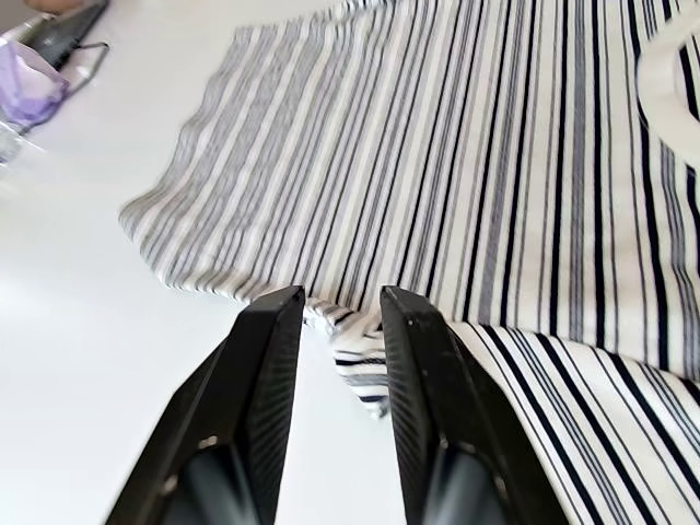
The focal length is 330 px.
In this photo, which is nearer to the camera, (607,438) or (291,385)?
(291,385)

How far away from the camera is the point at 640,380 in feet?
0.444

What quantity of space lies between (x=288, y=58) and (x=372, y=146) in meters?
0.180

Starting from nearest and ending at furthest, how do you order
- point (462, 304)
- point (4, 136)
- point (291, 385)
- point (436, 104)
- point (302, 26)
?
point (291, 385), point (462, 304), point (436, 104), point (302, 26), point (4, 136)

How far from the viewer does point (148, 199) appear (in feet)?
1.086

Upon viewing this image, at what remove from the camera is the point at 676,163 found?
0.551 ft

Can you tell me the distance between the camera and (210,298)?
250mm

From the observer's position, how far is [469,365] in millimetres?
64

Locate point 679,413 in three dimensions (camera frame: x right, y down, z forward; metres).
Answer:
(0.127, 0.051, 0.126)

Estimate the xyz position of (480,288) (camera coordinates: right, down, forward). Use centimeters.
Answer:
(6.9, 0.4, 17.8)

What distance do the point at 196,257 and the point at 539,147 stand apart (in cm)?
25.7

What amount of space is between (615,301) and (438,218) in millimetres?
98

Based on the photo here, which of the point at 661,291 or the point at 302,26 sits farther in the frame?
the point at 302,26

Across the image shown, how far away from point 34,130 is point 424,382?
0.796 m

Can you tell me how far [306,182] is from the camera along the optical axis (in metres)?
0.259

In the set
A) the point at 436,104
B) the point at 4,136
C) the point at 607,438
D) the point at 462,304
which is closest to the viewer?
the point at 607,438

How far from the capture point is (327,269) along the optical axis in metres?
0.218

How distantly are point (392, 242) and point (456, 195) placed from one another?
5.0 centimetres

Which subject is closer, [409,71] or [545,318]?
[545,318]

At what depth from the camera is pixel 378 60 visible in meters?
0.290

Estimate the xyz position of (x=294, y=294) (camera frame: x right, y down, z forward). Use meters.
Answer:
(-0.015, 0.004, 0.088)

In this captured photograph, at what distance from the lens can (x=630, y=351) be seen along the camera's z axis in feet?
0.463

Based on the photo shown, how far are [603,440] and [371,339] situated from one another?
0.106m
